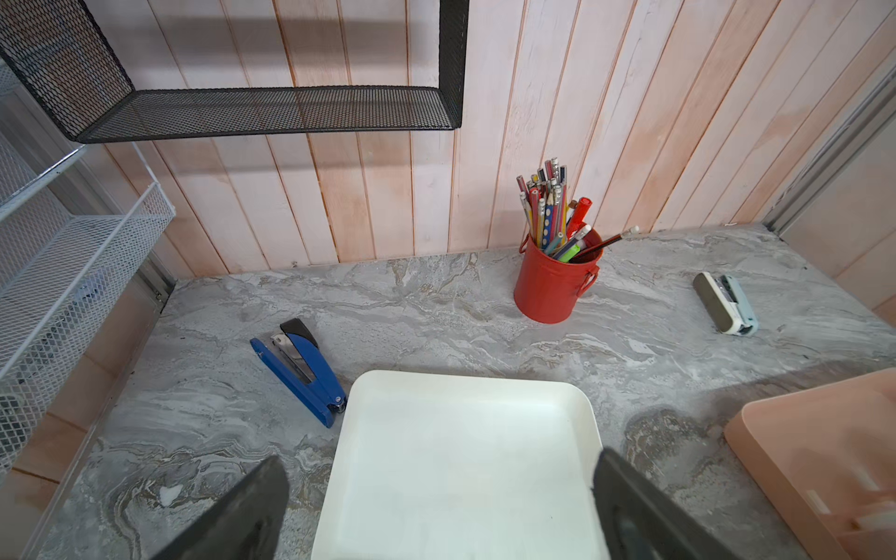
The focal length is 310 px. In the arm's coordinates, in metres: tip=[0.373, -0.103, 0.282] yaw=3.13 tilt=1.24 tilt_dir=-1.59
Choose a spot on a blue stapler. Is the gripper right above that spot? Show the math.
Blue stapler: pixel (300, 373)
Where the gripper would land: below the image
Error right in the image ≈ -0.166 m
Error up in the image ≈ 0.163 m
Image right, in the arm's axes = (cos(yaw), sin(yaw)) = (cos(3.13), sin(3.13)) = (-1.000, 0.012)
Image up, in the arm's axes = (-sin(yaw), cos(yaw)) = (-0.012, -1.000)
Move = error right × image right + error up × image up = -0.166 × (-1.000, 0.012) + 0.163 × (-0.012, -1.000) = (0.164, -0.165) m
Goal = tip + move = (0.373, -0.103) + (0.164, -0.165) = (0.537, -0.268) m
Length of the move = √(0.164² + (-0.165)²) = 0.233 m
Lined up (within 0.02 m)? 0.233 ≥ 0.02, so no
